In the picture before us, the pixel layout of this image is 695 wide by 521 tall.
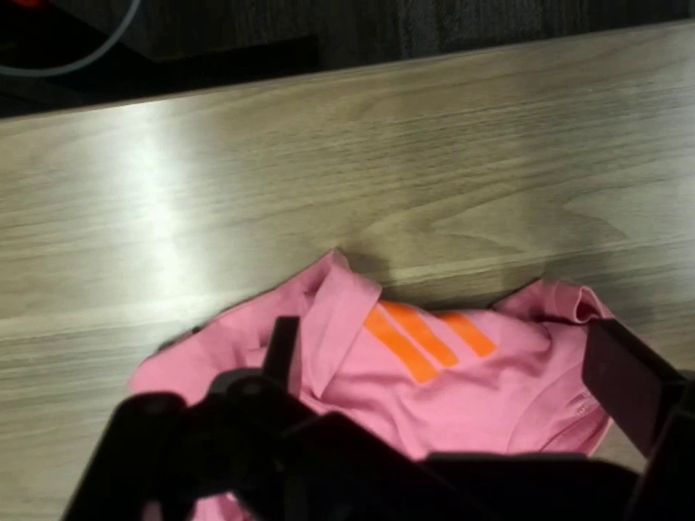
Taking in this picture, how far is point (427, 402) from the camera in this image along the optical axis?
28.9 centimetres

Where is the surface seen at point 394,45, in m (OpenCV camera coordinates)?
(0.095, -0.439, 1.088)

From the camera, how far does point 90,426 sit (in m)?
0.311

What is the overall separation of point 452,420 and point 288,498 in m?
0.208

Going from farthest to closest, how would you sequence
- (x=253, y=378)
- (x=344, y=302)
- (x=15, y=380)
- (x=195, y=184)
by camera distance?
(x=15, y=380) > (x=195, y=184) > (x=344, y=302) > (x=253, y=378)

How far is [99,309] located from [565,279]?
0.852 ft

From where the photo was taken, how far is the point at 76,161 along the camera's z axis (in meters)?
0.283

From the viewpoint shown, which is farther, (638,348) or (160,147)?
(160,147)

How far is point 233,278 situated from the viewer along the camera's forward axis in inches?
11.56

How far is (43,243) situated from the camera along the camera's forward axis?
29.1cm

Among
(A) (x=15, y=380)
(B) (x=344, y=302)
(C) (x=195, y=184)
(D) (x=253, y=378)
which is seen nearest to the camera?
(D) (x=253, y=378)

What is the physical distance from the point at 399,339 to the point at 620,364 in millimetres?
149

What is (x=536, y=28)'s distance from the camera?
1.080 m

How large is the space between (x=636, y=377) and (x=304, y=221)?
0.189 metres

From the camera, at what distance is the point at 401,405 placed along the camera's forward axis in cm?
28.7

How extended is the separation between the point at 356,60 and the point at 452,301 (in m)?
0.910

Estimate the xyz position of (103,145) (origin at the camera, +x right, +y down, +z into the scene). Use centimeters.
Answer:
(-12.9, -6.1, 28.2)

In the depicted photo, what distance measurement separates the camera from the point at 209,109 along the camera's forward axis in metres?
0.278

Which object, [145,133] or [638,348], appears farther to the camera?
[145,133]

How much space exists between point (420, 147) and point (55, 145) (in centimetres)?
19.4

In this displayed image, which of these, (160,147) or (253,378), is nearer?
(253,378)

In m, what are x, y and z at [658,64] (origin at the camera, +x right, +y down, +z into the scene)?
(0.158, -0.100, 0.271)

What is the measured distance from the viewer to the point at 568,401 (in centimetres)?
27.1
